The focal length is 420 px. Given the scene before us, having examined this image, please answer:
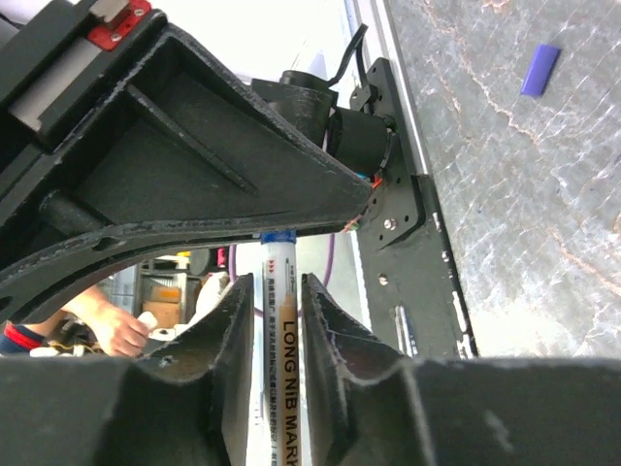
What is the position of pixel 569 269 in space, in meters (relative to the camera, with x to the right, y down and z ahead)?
(0.149, 0.021, 0.250)

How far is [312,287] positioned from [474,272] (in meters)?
0.22

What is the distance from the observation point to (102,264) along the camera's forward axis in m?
0.13

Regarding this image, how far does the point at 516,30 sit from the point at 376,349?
0.30m

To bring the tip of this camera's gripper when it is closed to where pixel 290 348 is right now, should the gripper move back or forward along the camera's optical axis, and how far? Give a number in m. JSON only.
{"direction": "back", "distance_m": 0.025}

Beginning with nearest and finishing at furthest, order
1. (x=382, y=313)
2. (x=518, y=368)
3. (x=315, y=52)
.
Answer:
(x=518, y=368) < (x=382, y=313) < (x=315, y=52)

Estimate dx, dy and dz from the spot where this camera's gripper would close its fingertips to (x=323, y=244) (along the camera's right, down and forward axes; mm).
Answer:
(27, -3, 383)

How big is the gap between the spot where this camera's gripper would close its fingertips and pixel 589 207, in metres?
0.20

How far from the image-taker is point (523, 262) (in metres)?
0.28

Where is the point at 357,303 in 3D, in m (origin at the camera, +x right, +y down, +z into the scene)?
(0.049, 0.074, 0.447)

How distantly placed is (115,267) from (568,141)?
26.0cm

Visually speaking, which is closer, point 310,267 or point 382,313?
point 382,313

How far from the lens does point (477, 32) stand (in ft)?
1.10

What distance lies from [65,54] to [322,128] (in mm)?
261

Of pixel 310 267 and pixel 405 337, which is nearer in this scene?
pixel 405 337

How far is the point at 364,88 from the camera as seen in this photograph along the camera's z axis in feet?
1.50

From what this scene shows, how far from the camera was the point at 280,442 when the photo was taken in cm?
11.8

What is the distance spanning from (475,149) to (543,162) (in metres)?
0.06

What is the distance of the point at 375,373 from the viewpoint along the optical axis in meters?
0.07

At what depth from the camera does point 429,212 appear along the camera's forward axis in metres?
0.36

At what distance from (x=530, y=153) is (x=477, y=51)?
104 millimetres

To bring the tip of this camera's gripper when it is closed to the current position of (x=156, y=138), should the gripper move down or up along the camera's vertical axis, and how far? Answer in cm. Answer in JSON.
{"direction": "up", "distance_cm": 4.7}

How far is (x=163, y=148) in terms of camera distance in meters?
0.13

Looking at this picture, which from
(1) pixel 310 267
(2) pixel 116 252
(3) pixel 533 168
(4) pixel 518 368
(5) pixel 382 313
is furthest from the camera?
(1) pixel 310 267

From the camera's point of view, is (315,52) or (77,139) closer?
(77,139)

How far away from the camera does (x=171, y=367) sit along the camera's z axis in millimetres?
68

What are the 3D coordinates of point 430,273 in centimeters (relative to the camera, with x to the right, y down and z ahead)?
(9.8, 3.3, 35.3)
